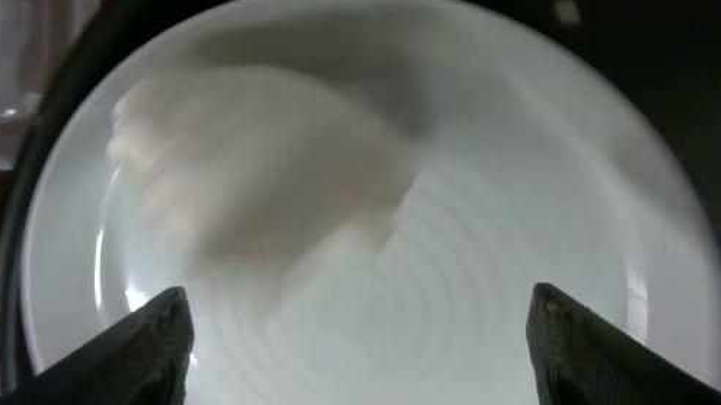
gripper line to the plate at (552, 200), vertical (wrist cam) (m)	0.001 up
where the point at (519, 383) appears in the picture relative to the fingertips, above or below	below
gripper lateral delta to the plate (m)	0.053 right
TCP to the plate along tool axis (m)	0.040
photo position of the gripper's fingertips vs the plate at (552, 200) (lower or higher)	lower
